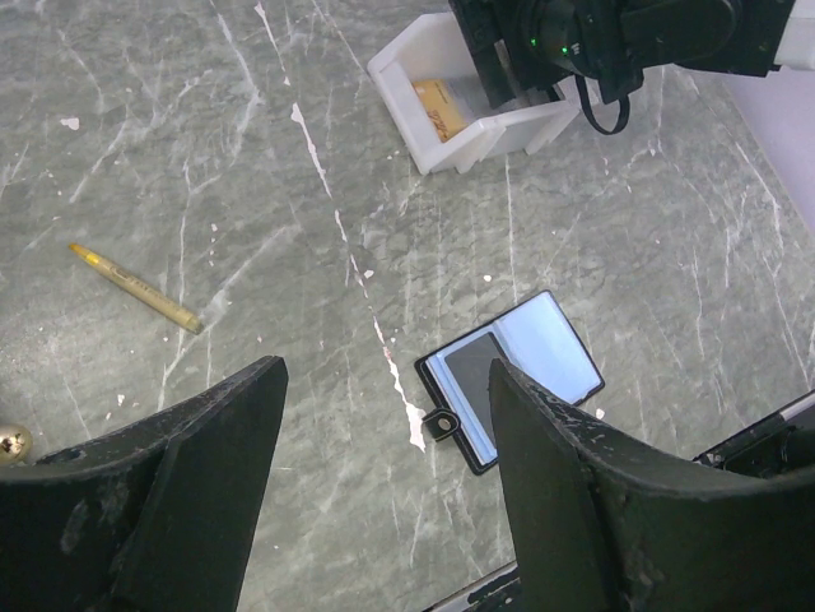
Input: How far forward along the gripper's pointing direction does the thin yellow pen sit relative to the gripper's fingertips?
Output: roughly 164mm
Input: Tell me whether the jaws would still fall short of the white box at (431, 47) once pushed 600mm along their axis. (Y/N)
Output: N
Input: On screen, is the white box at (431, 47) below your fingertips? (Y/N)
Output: N
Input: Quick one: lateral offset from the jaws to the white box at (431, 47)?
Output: 16mm to the right
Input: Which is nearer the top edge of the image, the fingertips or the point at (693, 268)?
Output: the point at (693, 268)
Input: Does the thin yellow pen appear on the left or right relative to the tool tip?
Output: left
